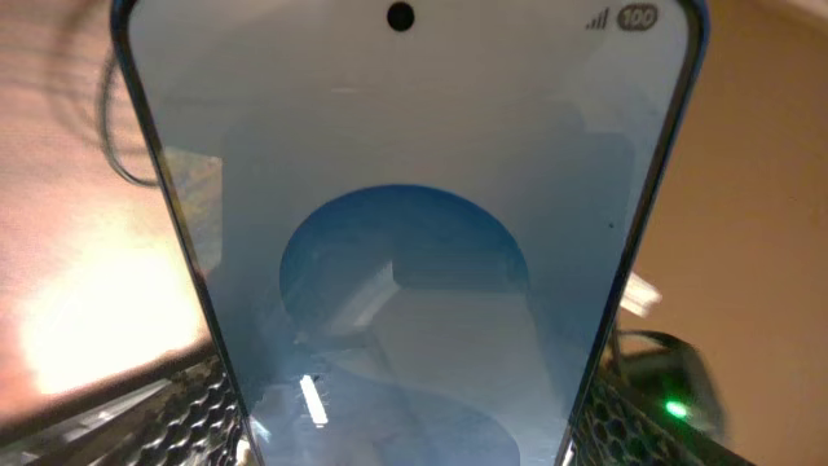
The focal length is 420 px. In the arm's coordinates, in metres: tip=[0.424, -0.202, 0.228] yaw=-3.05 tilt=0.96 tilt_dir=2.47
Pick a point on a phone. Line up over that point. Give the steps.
Phone: at (409, 148)
Where the gripper would land: (410, 382)
Error right in the image ≈ 0.018 m
Error up in the image ≈ 0.051 m
Image right, in the arm's axes = (cos(yaw), sin(yaw)) = (cos(-3.05), sin(-3.05)) = (-0.996, -0.091)
Image up, in the arm's axes = (-sin(yaw), cos(yaw)) = (0.091, -0.996)
Move = error right * image right + error up * image up = 0.018 * (-0.996, -0.091) + 0.051 * (0.091, -0.996) = (-0.013, -0.052) m
Goal = tip + move = (0.424, -0.202) + (-0.013, -0.052) = (0.411, -0.254) m
Length of the move = sqrt((-0.013)^2 + (-0.052)^2) = 0.054 m
Lined up to begin with (within 0.02 m)? 0.054 >= 0.02, so no
